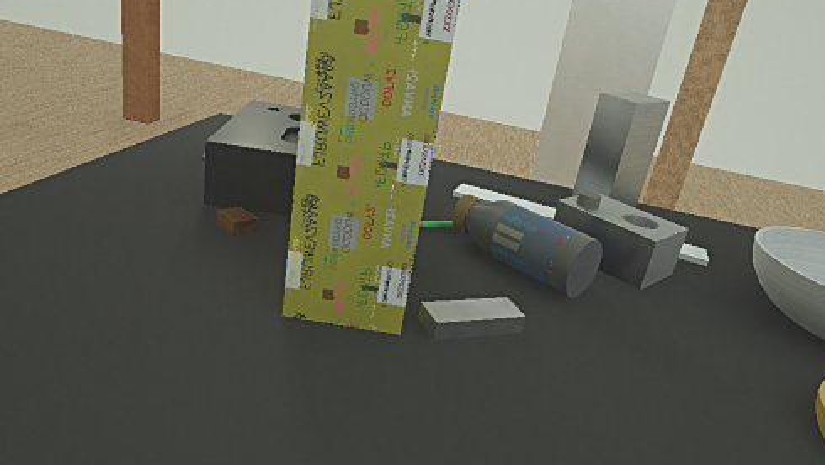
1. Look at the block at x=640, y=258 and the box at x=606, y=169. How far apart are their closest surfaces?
3 inches.
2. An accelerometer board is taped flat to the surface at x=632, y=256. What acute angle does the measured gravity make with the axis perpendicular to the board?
90°.
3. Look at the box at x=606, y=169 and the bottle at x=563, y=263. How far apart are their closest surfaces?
7 inches.
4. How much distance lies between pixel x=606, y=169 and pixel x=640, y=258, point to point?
7 inches.
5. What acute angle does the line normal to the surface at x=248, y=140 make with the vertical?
2°.
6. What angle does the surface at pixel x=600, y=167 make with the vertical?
0°.
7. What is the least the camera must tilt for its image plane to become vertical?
22°.
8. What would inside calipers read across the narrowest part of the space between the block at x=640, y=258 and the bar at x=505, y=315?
5 inches.
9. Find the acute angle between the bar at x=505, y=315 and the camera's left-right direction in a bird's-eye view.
22°.
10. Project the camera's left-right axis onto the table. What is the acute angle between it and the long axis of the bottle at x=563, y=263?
45°.
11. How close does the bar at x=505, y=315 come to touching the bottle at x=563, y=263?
2 inches.
